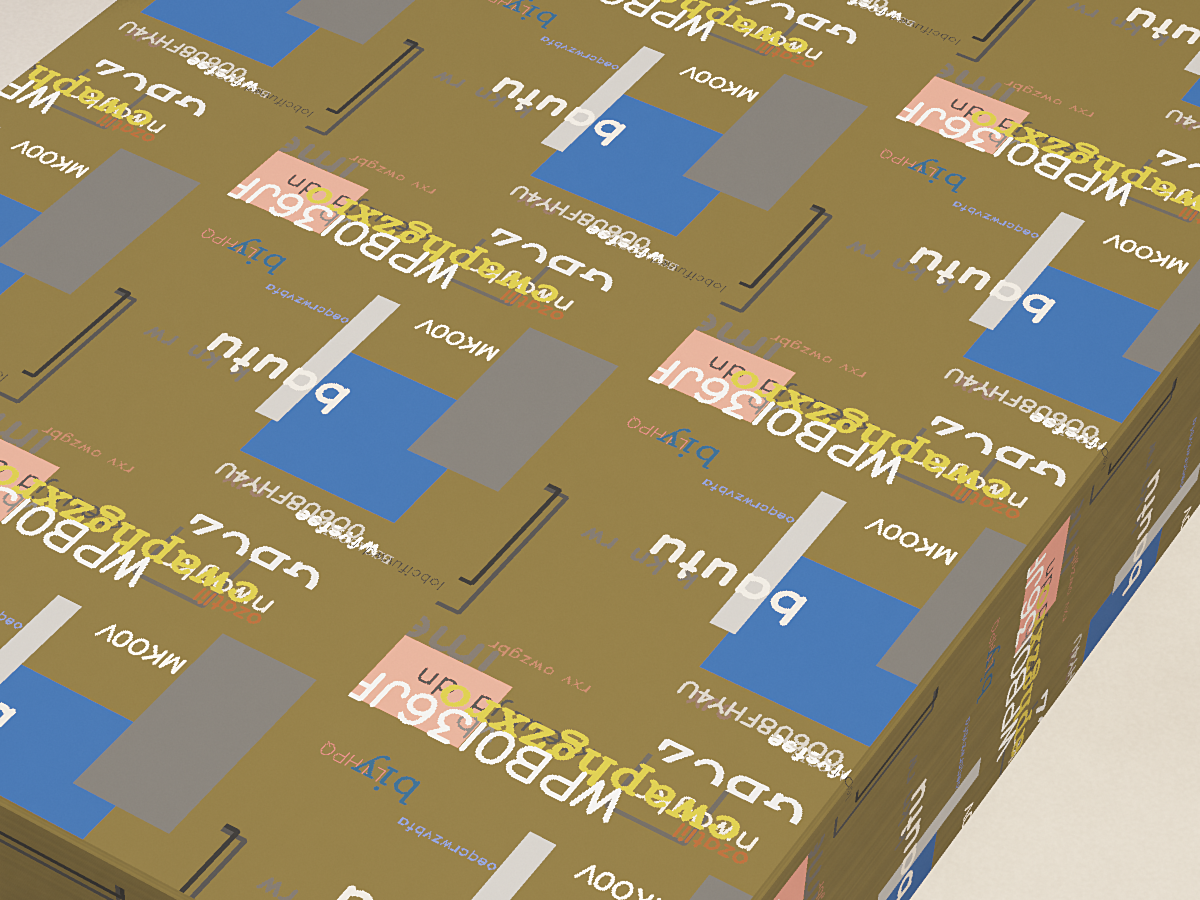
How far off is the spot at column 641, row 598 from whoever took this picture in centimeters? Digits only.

47.7

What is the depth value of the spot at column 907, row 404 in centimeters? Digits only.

50.8

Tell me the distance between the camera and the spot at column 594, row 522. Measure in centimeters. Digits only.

48.7

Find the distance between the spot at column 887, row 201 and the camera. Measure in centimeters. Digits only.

54.3

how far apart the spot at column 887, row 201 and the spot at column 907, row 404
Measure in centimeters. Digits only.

4.7

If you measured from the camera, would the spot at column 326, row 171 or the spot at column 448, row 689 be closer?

spot at column 448, row 689

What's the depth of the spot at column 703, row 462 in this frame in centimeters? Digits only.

49.7

